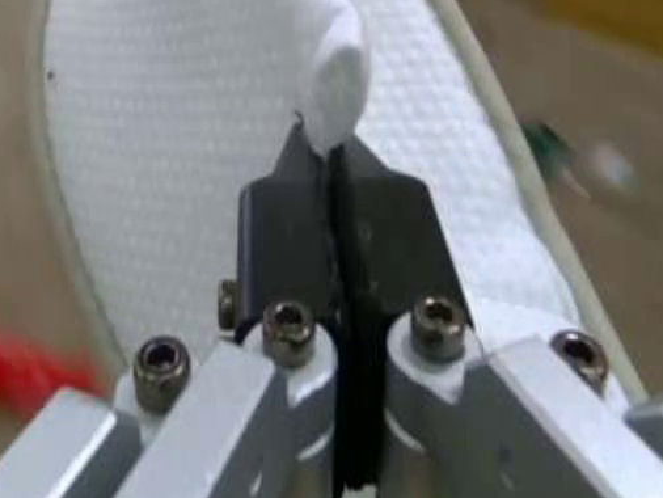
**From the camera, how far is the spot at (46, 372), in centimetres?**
It's about 54.5 cm away.

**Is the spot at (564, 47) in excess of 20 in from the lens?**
yes

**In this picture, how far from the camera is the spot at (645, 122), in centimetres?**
Approximately 89.2 cm.

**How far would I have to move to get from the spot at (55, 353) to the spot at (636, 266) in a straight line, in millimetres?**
It's about 604 mm.

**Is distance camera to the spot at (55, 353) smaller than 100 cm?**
yes

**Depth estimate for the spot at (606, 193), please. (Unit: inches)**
The depth is 31.2 in.

